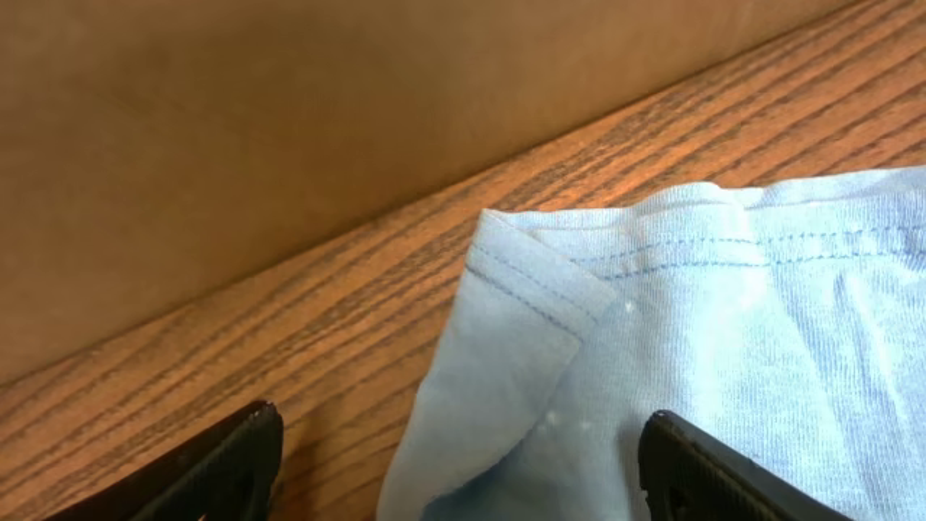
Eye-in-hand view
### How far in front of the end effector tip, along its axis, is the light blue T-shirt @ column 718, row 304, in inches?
~1.3in

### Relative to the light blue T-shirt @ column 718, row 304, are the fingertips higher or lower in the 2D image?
lower

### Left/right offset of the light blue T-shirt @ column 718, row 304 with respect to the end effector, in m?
0.066m right

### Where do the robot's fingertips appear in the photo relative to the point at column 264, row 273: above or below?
below

